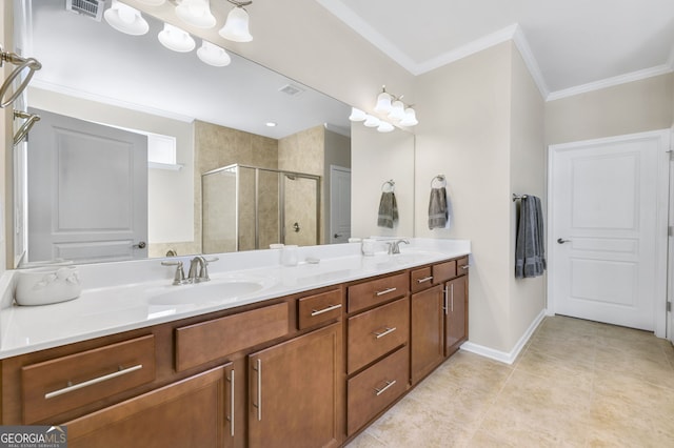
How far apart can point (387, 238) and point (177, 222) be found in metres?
1.70

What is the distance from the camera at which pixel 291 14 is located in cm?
179

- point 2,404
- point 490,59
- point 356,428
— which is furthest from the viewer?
point 490,59

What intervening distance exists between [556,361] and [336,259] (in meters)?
1.92

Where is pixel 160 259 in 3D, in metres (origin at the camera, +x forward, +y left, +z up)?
(1.29, 0.77, -0.15)

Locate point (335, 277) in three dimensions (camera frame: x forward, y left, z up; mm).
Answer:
(1363, 7, -244)

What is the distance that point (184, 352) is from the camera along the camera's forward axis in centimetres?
85

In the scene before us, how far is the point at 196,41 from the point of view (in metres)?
1.40

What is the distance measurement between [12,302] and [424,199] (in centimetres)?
261

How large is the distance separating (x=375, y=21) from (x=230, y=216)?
5.94 ft

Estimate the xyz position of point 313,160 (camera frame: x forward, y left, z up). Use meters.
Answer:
(1.96, 0.16, 0.42)

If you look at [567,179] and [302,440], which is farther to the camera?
[567,179]

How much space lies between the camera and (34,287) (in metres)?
0.90

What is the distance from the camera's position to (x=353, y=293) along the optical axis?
1.40 meters

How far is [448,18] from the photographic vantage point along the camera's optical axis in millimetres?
2174

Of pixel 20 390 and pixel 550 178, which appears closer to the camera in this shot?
pixel 20 390

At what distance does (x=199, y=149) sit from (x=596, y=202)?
3.81 m

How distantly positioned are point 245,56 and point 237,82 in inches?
6.1

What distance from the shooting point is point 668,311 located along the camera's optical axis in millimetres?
2729

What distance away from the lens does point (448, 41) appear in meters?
2.44

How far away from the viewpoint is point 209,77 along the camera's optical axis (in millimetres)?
1473

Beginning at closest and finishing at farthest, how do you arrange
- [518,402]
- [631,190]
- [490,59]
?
[518,402] → [490,59] → [631,190]

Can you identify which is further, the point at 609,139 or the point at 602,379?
the point at 609,139
